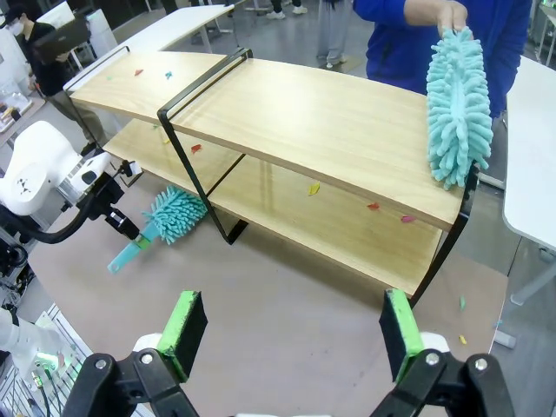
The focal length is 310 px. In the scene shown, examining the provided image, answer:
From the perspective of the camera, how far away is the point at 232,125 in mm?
399

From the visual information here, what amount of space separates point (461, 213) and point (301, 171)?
0.175m

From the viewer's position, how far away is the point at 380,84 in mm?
417

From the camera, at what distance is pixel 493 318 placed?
48.9cm

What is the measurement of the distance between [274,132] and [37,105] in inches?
79.76

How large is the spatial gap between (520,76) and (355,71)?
1.932 metres

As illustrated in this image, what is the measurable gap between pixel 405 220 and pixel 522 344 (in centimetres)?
111.1

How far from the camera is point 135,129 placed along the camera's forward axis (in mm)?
761

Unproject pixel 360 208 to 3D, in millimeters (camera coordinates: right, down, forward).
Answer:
(135, -9, 507)

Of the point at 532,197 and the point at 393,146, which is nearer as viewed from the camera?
the point at 393,146

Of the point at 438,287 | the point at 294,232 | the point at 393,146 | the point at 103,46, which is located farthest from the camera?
the point at 103,46

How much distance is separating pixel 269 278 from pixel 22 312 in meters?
2.222

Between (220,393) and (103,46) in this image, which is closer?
(220,393)

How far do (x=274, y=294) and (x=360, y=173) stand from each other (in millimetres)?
369

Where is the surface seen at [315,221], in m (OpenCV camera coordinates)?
(0.060, 0.011, 0.506)

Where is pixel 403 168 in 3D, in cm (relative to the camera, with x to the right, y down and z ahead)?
(13.4, -5.0, 31.7)

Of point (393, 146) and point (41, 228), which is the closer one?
point (393, 146)

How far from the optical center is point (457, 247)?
50.83 inches

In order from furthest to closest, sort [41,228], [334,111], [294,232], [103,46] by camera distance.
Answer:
[103,46] > [41,228] > [294,232] > [334,111]

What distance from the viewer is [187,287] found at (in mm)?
650

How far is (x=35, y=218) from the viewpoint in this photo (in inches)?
73.61

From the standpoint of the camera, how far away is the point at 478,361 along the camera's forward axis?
7.5 cm

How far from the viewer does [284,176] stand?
1.893ft
